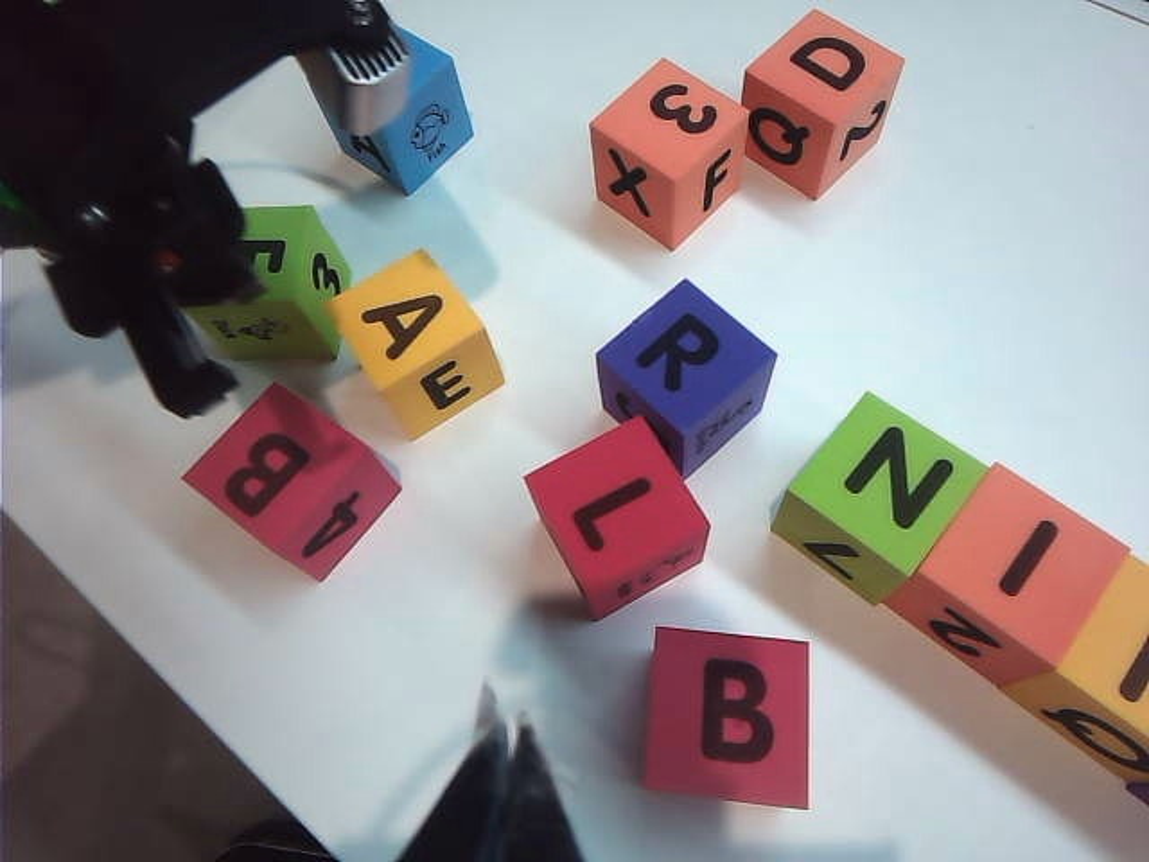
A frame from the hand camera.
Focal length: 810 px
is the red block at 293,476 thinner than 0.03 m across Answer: No.
